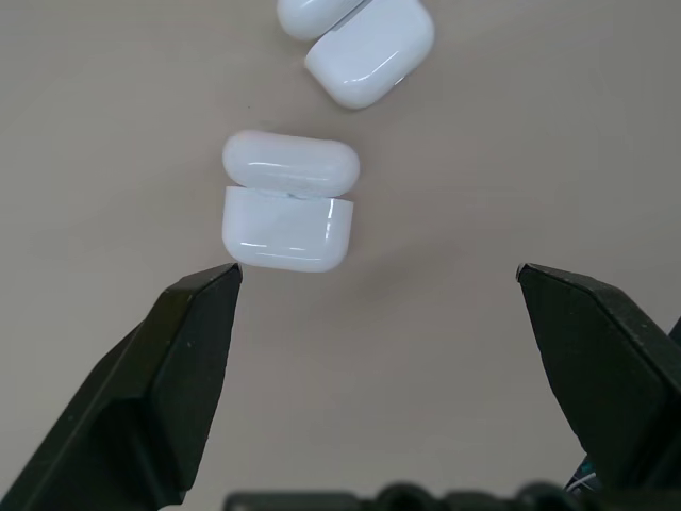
Input: Which is the far one, point (564,284) or the glossy white case @ (286,202)?
Output: The glossy white case @ (286,202) is further.
Input: Do you think point (238,148) or point (391,112) is closer to the camera?
Output: That's point (238,148).
Input: Check: point (329,227) nearer than 14 inches to camera?
Output: Yep.
